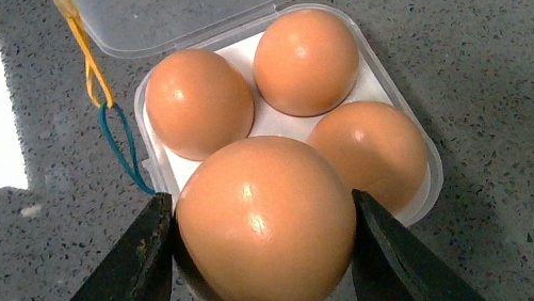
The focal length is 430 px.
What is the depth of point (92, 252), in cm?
18.5
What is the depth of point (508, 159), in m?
0.18
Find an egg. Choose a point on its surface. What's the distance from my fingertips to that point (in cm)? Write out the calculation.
Where the fingertips would meet: pixel (250, 207), depth ≈ 10.0 cm
Egg: pixel (267, 212), depth ≈ 8.3 cm
Ahead = object depth - fingertip depth = 8.3 - 10.0 = -1.7 cm
Right of the fingertips ≈ 0.2 cm
Down from the fingertips ≈ -0.3 cm
Distance = sqrt(ahead^2 + right^2 + down^2) = sqrt((-1.7)^2 + 0.2^2 + (-0.3)^2) = 1.7 cm
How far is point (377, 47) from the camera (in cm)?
21.6
